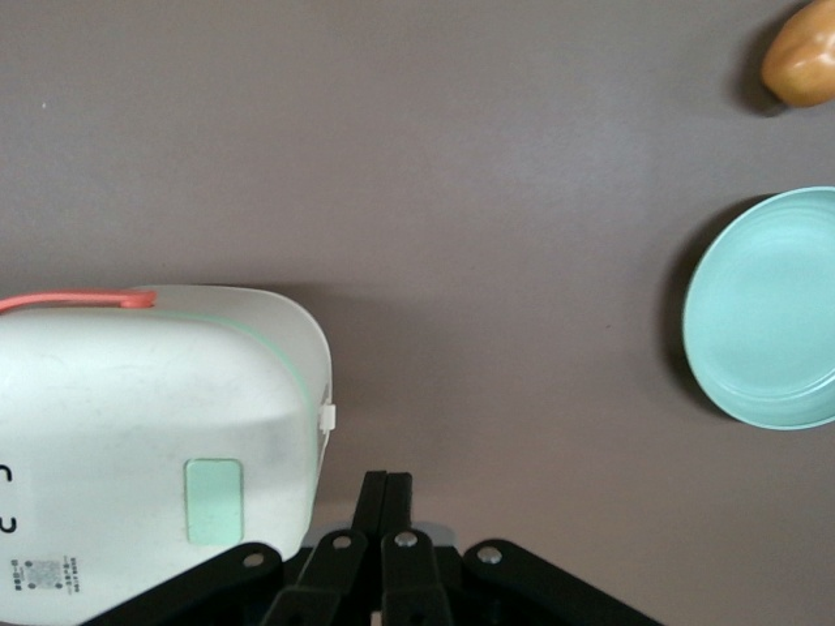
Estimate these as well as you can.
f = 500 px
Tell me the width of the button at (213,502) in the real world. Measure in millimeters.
27 mm.
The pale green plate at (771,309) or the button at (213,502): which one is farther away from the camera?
The pale green plate.
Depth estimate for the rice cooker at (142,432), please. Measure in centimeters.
22.4 cm.
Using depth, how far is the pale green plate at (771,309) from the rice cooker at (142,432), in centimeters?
46.2 cm.
